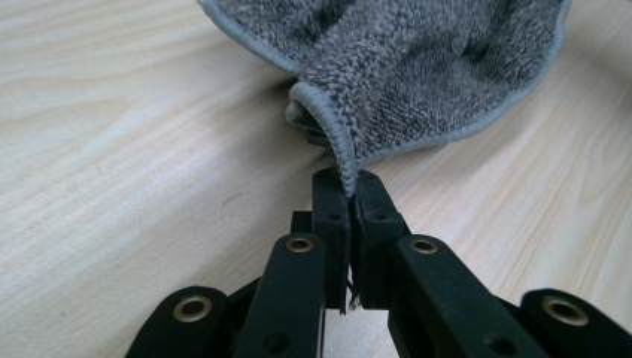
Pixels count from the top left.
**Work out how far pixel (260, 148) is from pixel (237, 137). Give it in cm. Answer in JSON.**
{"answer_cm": 1.0}

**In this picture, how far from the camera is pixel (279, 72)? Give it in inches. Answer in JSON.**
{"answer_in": 6.4}

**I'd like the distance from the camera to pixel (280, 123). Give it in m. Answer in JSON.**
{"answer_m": 0.148}

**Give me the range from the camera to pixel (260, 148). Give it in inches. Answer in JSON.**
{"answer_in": 5.5}

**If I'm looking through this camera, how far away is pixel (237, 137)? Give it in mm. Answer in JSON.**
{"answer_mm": 138}

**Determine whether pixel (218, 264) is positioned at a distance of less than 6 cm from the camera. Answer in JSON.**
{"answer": false}

